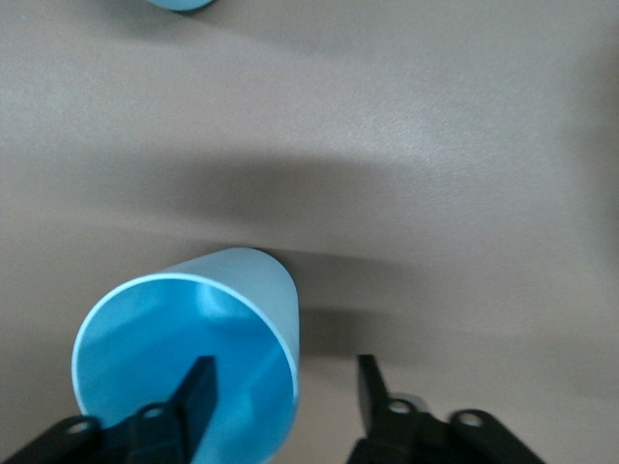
- Determine whether the sky-blue plastic cup near <185, 358> is within 8 centimetres of the end-effector fingertips. (yes/no)
- Yes.
